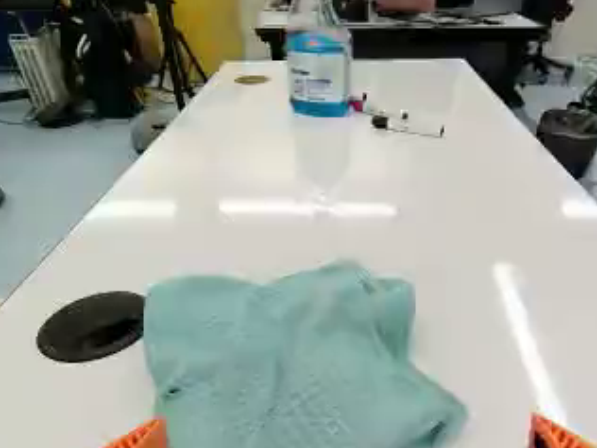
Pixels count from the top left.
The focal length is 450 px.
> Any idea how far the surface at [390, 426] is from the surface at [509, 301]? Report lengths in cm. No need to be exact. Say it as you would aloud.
twenty centimetres
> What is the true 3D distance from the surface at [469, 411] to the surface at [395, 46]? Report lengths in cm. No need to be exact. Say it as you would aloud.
two hundred seven centimetres
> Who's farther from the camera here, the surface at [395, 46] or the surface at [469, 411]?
the surface at [395, 46]
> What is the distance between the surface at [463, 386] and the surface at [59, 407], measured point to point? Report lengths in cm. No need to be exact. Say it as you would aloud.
twenty-eight centimetres
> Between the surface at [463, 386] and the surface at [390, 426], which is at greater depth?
the surface at [463, 386]
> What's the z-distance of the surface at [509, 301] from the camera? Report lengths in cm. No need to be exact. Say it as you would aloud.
thirty-seven centimetres
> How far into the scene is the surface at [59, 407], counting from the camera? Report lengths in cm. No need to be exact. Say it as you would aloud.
thirty centimetres
